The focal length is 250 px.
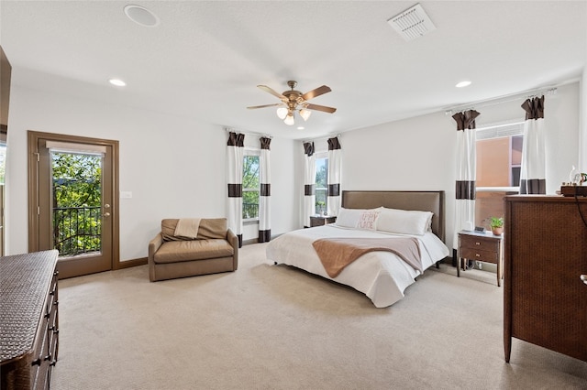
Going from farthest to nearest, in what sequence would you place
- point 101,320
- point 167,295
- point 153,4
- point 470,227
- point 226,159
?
point 226,159 > point 470,227 > point 167,295 > point 101,320 > point 153,4

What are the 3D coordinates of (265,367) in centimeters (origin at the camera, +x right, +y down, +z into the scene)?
(-20, 125, 180)

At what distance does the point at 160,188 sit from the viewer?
4391 mm

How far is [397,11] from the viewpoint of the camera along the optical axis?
72.3 inches

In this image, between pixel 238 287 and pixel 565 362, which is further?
pixel 238 287

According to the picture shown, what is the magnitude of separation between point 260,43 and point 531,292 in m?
2.86

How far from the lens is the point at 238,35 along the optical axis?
6.89 feet

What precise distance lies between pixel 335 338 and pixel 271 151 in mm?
4654

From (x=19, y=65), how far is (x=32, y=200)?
1.68 metres

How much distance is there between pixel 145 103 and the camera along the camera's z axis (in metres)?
3.86

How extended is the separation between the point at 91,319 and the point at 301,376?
2.16 metres

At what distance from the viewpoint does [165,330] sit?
227 cm

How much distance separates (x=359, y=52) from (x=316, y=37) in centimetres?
49

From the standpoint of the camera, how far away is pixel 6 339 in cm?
73

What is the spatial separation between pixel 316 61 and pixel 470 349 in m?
2.88

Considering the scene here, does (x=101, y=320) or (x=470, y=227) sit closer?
(x=101, y=320)

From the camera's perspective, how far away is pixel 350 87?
3.19 meters

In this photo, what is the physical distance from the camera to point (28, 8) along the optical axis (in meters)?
1.80

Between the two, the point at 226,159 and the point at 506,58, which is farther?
the point at 226,159

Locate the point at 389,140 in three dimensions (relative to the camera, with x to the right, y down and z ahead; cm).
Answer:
(188, -107, 488)

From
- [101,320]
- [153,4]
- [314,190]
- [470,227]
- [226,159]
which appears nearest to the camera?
[153,4]

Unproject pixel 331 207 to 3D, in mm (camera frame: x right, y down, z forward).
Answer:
(875, 285, 5730)

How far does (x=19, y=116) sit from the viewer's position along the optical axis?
10.5ft
